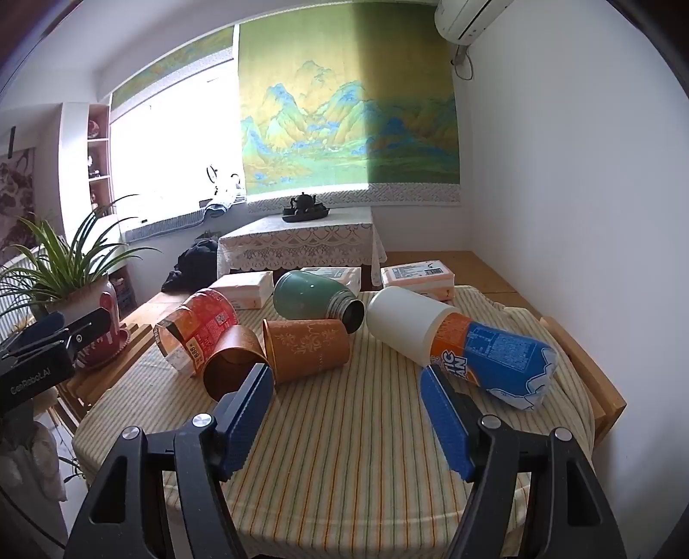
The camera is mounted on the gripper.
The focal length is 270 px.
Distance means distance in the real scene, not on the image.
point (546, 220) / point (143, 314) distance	1.95 metres
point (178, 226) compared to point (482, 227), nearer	point (482, 227)
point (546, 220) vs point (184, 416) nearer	point (184, 416)
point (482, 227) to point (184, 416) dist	1.72 metres
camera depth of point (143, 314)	1.11 metres
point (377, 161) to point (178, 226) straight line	1.58 metres
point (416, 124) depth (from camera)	1.39 metres
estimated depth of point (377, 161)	1.52 metres
